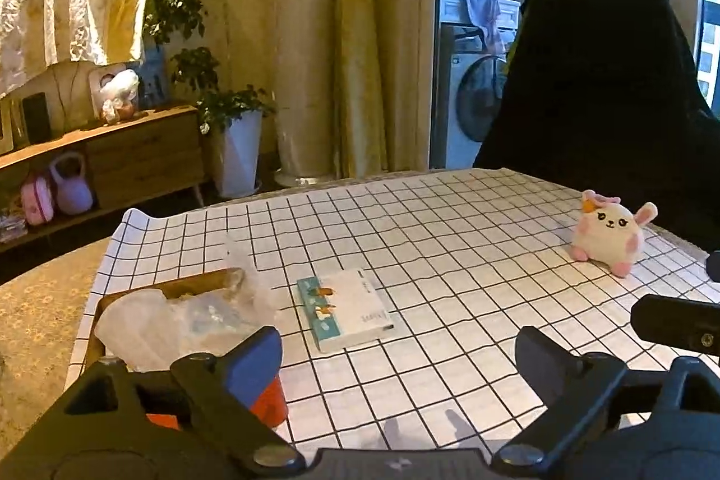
Measured across, the flat white-and-teal box comes to 8.8 cm.
The vector from the checked white tablecloth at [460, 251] to the flat white-and-teal box at [346, 310] has a length of 22.4 cm.
In this image, the depth of the flat white-and-teal box is roughly 45.7 cm.
